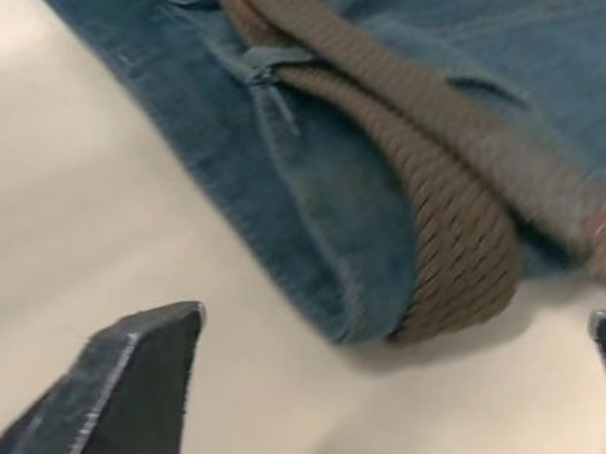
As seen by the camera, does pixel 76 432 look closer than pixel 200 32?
Yes

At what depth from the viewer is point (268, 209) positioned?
19.5 centimetres

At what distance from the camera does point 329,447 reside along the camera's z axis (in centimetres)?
15.0

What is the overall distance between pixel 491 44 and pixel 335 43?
0.093m

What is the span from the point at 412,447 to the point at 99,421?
0.103m

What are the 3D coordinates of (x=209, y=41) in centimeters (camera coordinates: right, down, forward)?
(-3.6, -7.4, 24.7)

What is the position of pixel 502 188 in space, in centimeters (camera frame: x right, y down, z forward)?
(5.8, -1.1, 16.7)

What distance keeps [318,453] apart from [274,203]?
0.266 ft

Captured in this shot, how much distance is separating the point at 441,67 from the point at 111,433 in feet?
0.707

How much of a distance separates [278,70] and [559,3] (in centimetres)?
16.0

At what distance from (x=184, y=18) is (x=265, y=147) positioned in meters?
0.087

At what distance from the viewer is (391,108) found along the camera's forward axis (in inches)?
7.59

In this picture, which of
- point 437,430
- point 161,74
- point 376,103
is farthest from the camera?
point 161,74

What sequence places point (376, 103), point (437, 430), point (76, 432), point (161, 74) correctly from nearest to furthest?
point (76, 432), point (437, 430), point (376, 103), point (161, 74)

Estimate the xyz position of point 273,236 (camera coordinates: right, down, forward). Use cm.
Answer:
(-0.8, 0.4, 18.8)

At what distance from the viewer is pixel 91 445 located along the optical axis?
0.207 feet

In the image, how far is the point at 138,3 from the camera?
27.3cm

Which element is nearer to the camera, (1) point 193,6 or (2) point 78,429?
(2) point 78,429

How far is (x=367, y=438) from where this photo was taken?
0.150 meters

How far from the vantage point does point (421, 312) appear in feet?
0.497

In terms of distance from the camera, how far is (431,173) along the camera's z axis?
0.168 metres

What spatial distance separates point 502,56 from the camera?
262mm

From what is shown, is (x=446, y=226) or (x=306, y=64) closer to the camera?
(x=446, y=226)
